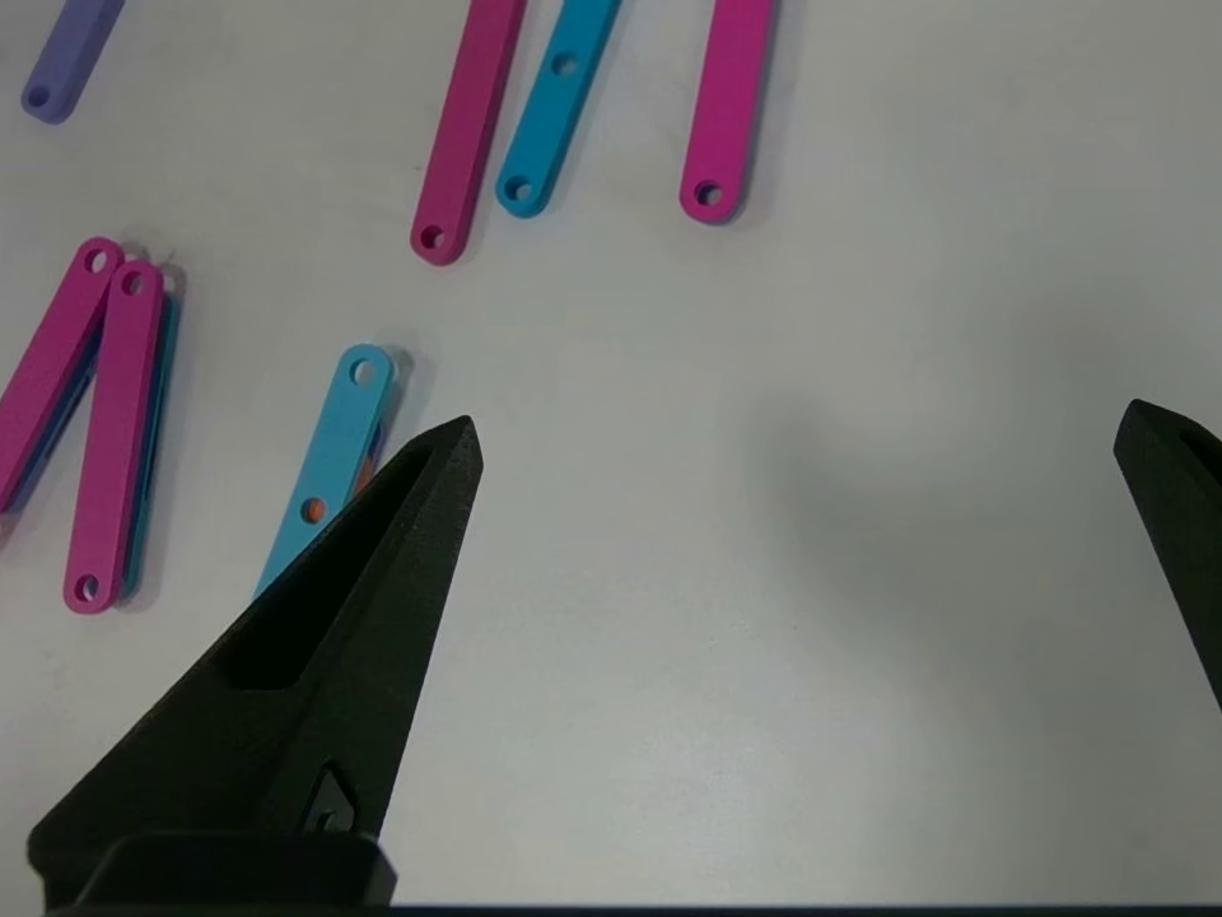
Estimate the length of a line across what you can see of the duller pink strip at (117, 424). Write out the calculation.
Physical size ≈ 12.8 cm
Opposite edges: (90, 613), (142, 261)
Apparent size = √((142 - 90)² + (613 - 261)²) = 356 px
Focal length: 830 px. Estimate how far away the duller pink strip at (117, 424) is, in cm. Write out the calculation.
Depth = focal length × physical size / apparent size = 830 × 12.8 / 356 = 29.8 cm
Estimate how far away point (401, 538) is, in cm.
9.5
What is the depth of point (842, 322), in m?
0.274
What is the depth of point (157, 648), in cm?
29.1
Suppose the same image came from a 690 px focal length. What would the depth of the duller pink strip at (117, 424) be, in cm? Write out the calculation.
Depth = focal length × physical size / apparent size = 690 × 12.8 / 356 = 24.8 cm
